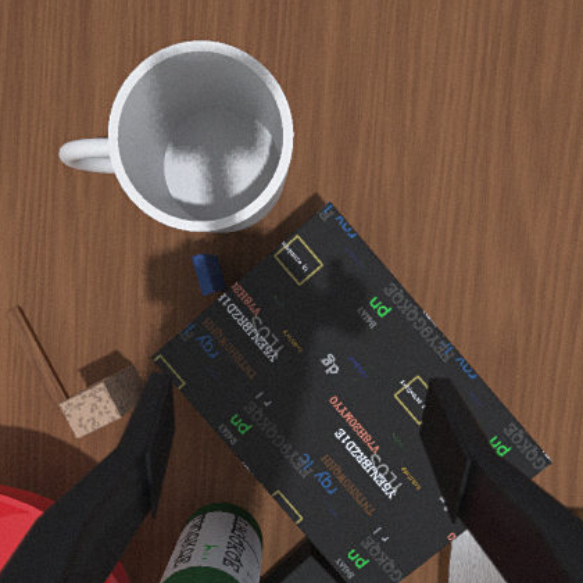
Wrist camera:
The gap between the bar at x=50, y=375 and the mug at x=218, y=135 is 10.8 cm.
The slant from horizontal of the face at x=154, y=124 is 87°.
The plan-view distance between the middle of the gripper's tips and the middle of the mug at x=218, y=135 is 11.4 cm.
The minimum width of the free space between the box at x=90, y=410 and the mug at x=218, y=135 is 9.9 cm.
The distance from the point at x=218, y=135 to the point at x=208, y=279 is 10.4 cm.
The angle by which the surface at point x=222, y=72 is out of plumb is 3°.
